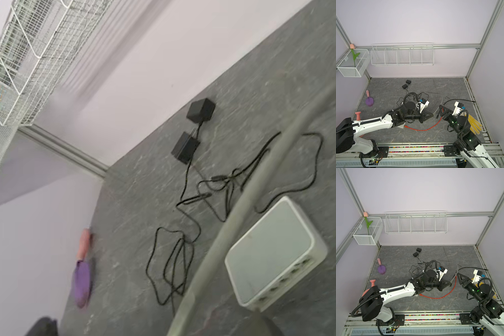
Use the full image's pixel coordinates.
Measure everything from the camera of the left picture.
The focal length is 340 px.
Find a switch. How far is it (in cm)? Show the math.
Location: (276, 252)
Edge pixels: (233, 290), (310, 221)
Apparent size = sqrt((310 - 233)**2 + (290 - 221)**2) = 103 px
Real size ~ 10.9 cm
Distance from the camera = focal length * real size / apparent size = 340 * 10.9 / 103 = 36.0 cm
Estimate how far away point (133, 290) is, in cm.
58.1
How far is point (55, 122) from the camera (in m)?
0.964
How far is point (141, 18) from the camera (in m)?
0.673
